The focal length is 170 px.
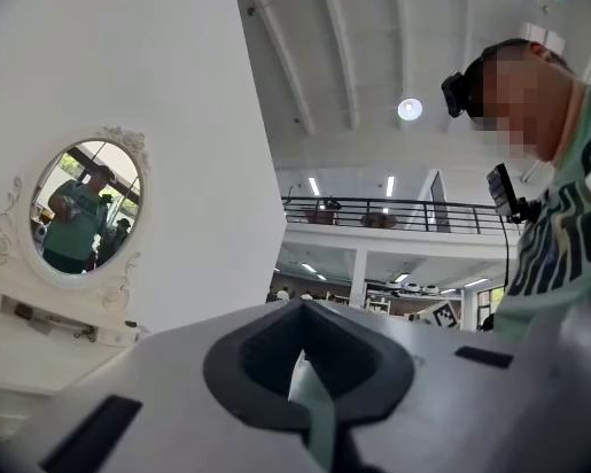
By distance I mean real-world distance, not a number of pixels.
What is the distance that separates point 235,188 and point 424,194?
20.022ft

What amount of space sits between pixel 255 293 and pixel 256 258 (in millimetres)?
350

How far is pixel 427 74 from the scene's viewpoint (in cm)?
244.5

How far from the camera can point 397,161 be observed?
4.276 m

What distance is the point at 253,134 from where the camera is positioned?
132.4cm

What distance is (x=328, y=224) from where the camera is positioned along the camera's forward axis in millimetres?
4077

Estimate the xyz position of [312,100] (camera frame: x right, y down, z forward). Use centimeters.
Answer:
(48.5, -389.3, 407.8)

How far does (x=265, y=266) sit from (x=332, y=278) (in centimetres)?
513.4

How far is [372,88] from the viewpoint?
336.8 centimetres

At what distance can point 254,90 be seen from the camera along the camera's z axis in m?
1.212

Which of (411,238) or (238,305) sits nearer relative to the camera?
(238,305)

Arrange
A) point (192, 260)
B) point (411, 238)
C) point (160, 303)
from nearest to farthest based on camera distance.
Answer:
point (160, 303)
point (192, 260)
point (411, 238)

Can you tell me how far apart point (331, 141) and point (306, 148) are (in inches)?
32.57

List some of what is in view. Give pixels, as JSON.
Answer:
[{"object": "mirror", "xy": [86, 208]}]

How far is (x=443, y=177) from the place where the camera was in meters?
3.774

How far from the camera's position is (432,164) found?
384.4cm

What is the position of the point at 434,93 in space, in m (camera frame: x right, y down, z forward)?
(3.537, -3.507, 2.761)

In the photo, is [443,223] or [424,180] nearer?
[443,223]
